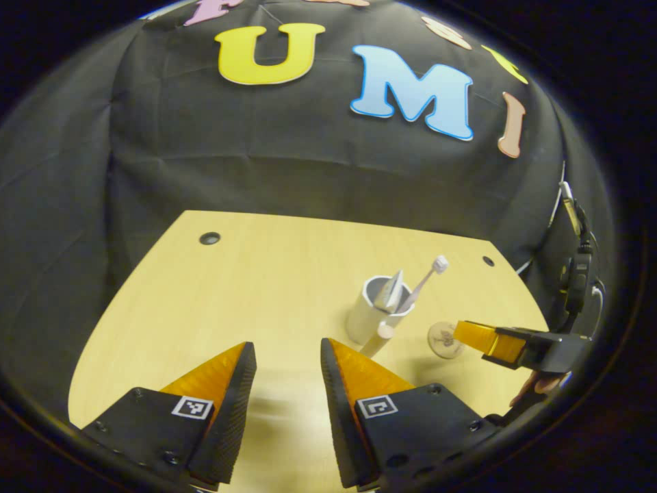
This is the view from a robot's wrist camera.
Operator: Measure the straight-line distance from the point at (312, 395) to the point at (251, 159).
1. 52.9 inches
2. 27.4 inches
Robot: 2
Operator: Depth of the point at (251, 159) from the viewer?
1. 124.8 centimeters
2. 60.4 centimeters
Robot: 2
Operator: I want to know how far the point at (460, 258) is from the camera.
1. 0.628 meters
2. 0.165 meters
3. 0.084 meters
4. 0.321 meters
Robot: 1
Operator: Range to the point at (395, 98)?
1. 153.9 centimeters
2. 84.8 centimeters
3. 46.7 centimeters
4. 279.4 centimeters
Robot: 3
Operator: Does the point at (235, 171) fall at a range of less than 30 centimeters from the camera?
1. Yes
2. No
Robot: 2
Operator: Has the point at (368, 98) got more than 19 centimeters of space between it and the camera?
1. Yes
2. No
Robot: 1
